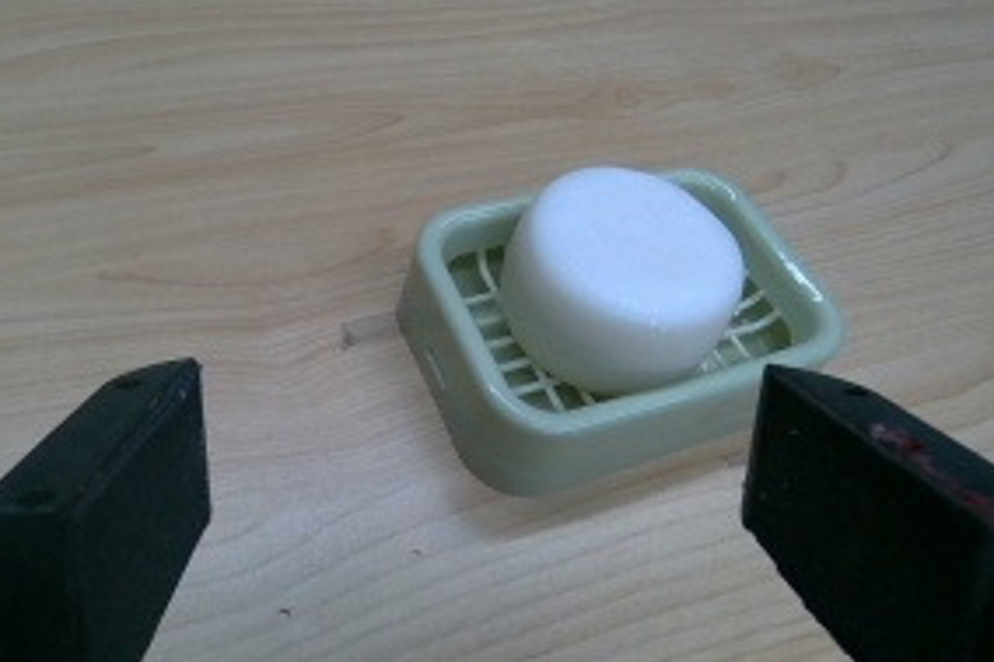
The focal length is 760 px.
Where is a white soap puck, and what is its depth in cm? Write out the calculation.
Position in the image: (621, 278)
Endpoints: (514, 229), (724, 334)
Size in pixels = √((724 - 514)² + (334 - 229)²) = 235 px
True size ≈ 6.4 cm
Distance from the camera = focal length · true size / size in pixels = 760 · 6.4 / 235 = 20.7 cm
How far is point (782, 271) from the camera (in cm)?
24.3
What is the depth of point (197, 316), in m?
0.239
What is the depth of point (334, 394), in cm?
23.0
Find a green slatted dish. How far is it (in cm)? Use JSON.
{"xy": [456, 306], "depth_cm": 21.3}
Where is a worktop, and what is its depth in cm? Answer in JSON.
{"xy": [15, 155], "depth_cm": 26.6}
